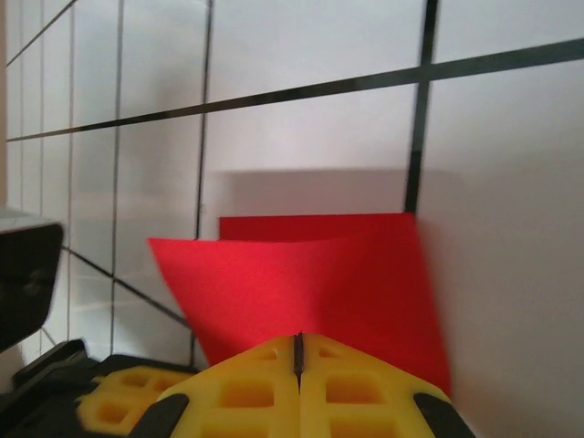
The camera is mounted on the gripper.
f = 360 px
Camera-to-pixel 100,367 range in m?
Answer: 0.144 m
the depth at pixel 27,377 in m?
Answer: 0.149 m
Tell me how far into the scene pixel 24,375 sits, measured from the camera. Measure in m.
Answer: 0.148 m
Is the distance from the camera to pixel 346,286 smaller than the distance from the camera to pixel 80,132? Yes or no?
Answer: Yes
Length of the straight line joining pixel 346,286 and pixel 80,132 in m?
Answer: 0.264 m
